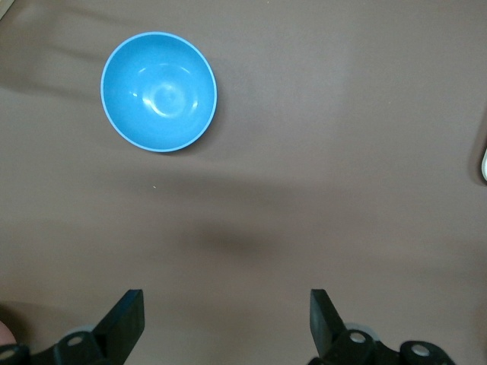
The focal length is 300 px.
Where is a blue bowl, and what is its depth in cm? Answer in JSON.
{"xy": [157, 89], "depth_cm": 37.4}
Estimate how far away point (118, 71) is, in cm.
34.2
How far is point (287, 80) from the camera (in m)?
0.390
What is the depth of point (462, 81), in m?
0.395
